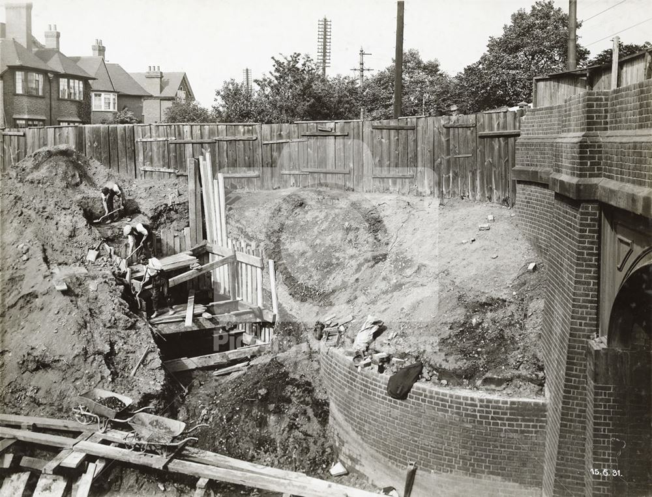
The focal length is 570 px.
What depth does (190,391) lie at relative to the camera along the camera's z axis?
1154 cm

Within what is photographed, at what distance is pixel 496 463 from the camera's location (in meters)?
8.16

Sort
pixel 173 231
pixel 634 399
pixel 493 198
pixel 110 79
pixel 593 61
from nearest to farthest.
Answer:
pixel 634 399, pixel 493 198, pixel 173 231, pixel 593 61, pixel 110 79

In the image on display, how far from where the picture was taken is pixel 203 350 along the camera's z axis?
13.4 meters

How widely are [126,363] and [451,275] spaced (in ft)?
20.9

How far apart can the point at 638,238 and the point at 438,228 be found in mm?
6755

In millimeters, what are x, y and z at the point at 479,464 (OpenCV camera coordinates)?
(2203, 3106, 8211)

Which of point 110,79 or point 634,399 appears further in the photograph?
point 110,79

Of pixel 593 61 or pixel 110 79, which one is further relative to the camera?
pixel 110 79

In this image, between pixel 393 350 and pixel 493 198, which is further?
pixel 493 198

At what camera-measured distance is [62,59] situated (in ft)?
113

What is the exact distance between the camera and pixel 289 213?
50.5 feet

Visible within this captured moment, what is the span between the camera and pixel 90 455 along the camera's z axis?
891cm

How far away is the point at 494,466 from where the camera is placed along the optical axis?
8.16m

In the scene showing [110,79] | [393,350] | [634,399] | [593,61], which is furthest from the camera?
[110,79]

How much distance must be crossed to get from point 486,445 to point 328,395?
318 cm

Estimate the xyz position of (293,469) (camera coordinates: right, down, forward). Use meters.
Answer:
(-0.55, 3.67, 9.51)

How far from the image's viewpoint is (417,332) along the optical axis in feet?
31.7

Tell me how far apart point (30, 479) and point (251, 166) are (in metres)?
10.8

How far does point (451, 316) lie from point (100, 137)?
13634 millimetres

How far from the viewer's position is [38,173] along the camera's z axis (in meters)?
15.8

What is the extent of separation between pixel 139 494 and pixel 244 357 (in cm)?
412

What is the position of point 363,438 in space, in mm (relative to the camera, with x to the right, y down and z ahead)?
(614, 3106, 9367)
